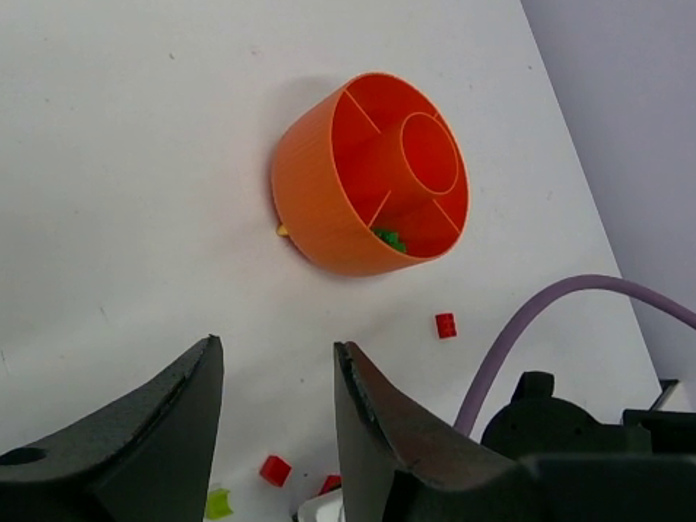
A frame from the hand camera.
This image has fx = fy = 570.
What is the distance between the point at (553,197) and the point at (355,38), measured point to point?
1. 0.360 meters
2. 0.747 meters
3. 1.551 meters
1

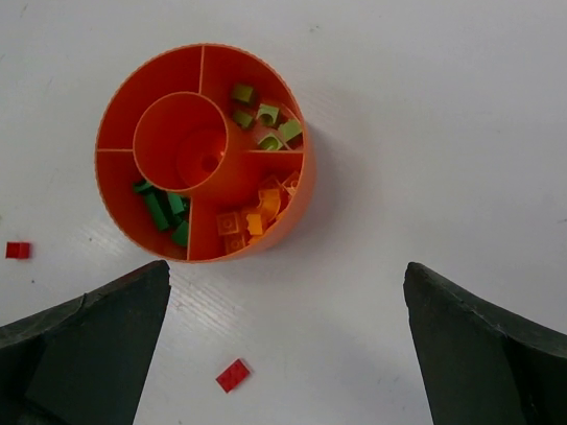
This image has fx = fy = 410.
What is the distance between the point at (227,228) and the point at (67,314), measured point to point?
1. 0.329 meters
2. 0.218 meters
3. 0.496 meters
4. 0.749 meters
2

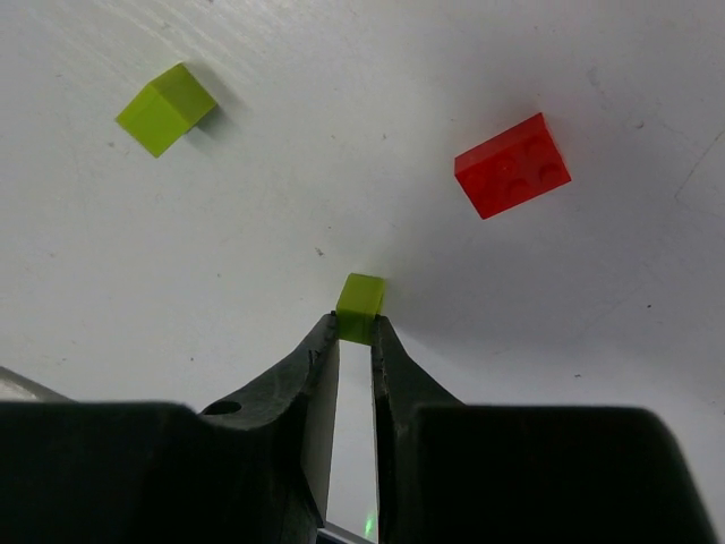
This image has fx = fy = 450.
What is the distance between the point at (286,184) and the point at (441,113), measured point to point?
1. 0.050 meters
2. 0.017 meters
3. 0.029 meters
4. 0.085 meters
1

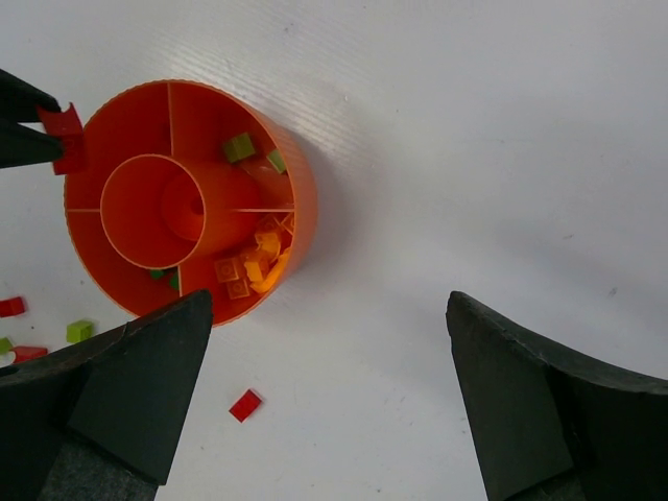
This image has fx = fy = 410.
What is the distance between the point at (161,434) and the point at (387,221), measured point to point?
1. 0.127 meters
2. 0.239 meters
2

